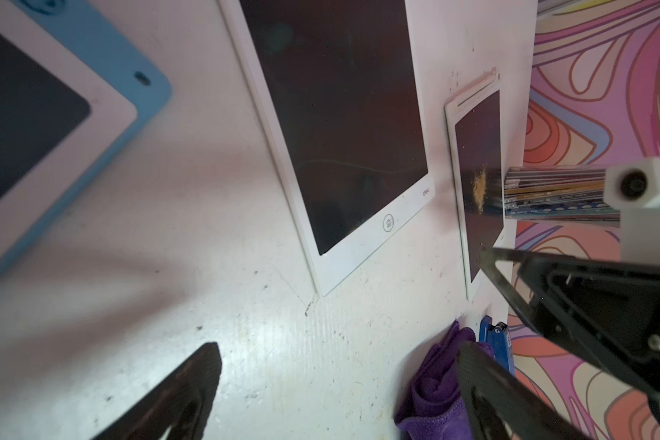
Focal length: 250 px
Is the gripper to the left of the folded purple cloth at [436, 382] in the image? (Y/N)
Y.
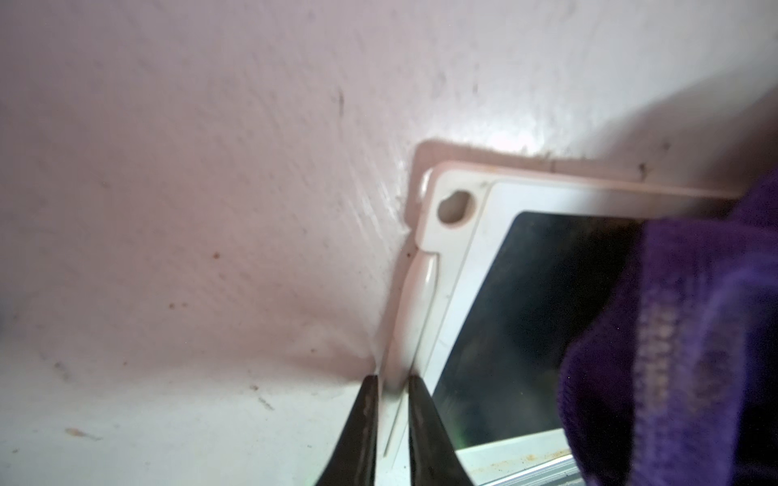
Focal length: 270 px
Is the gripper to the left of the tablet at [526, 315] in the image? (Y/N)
Y.
